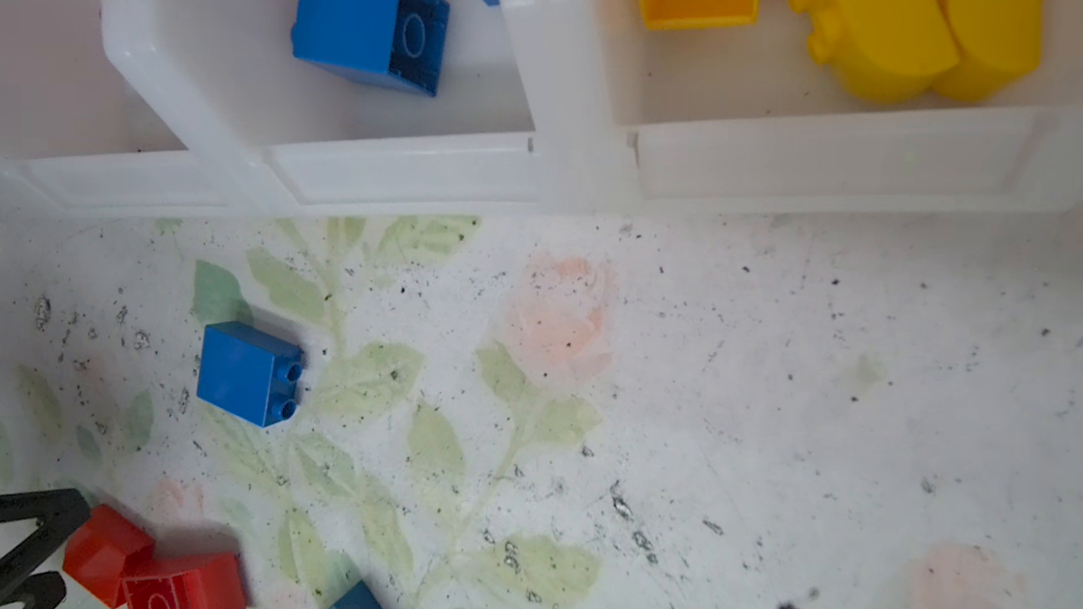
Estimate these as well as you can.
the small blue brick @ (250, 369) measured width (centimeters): 4.4
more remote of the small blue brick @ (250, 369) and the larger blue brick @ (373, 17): small blue brick
